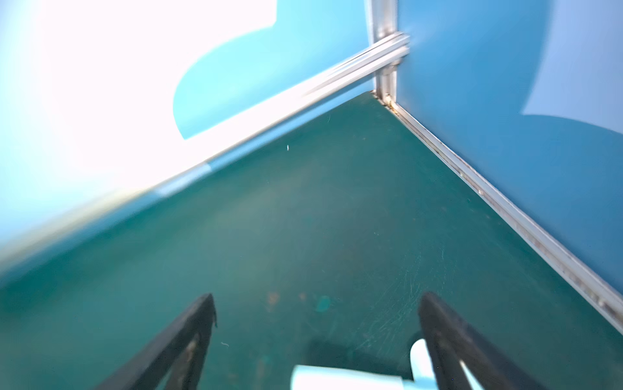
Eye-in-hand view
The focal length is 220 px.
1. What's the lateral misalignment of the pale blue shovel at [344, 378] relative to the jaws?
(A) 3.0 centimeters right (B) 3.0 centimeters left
(A)
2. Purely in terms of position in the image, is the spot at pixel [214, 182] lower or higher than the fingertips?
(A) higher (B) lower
(A)
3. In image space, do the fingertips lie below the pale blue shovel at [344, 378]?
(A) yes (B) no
(B)
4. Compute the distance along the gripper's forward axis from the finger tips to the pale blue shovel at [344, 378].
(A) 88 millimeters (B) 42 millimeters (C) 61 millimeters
(B)
